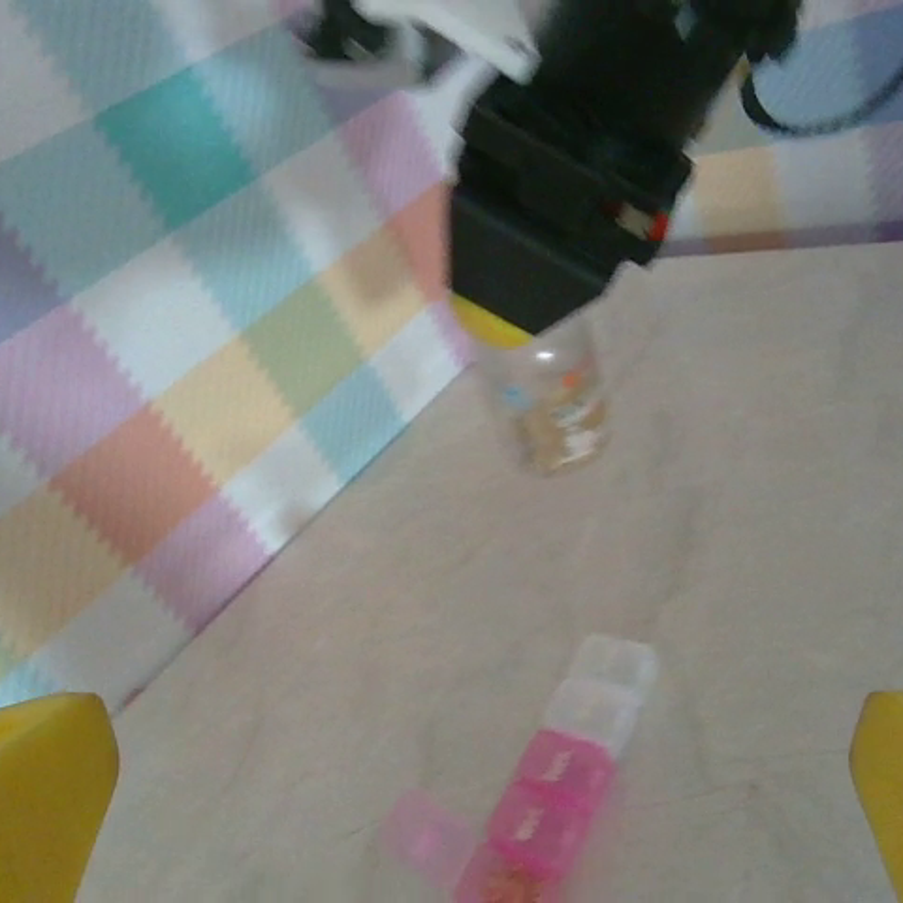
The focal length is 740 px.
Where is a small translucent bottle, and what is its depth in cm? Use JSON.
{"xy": [544, 380], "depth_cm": 30.0}
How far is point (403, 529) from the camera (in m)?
0.576
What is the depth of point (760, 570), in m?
0.404
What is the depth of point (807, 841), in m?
0.292
